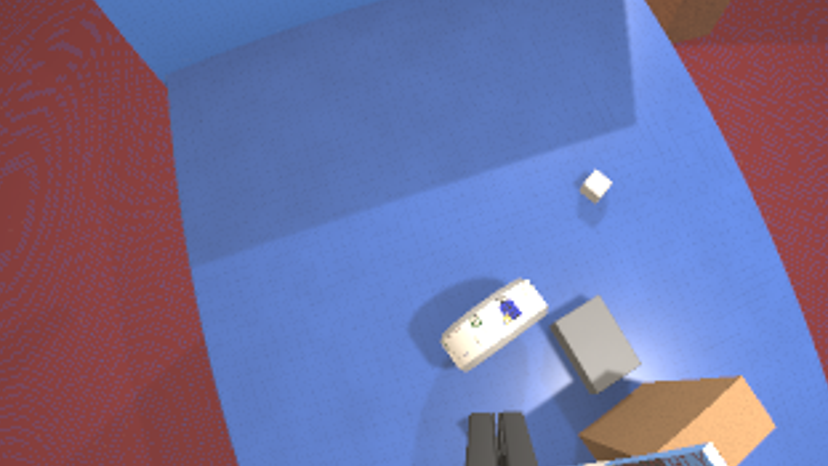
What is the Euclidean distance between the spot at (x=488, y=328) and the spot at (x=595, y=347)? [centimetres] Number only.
10.6

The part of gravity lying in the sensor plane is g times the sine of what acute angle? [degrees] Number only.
17

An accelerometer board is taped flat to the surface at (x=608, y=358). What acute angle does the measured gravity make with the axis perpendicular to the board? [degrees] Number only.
0

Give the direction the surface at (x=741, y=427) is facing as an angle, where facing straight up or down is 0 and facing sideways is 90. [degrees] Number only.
0

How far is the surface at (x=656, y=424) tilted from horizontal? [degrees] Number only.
90

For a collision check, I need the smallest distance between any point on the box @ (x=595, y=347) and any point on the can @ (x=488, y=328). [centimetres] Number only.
1.1

